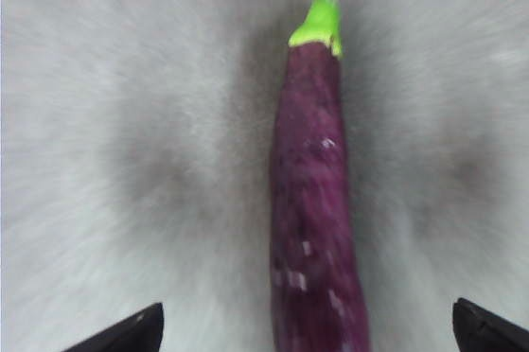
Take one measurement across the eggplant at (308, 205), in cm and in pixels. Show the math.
True span ≈ 3.4 cm
Edge pixels: (270, 209), (348, 201)
Span in the image = √((348 − 270)² + (209 − 201)²) = 78 px
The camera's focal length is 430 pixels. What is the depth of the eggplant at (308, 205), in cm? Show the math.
Distance from the camera = focal length × true span / span in the image = 430 × 3.4 / 78 = 18.7 cm
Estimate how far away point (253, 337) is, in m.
0.211
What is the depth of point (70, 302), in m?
0.216
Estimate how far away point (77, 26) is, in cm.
22.9
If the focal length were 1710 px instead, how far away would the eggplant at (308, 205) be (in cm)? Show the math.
Distance from the camera = focal length × true span / span in the image = 1710 × 3.4 / 78 = 74.5 cm
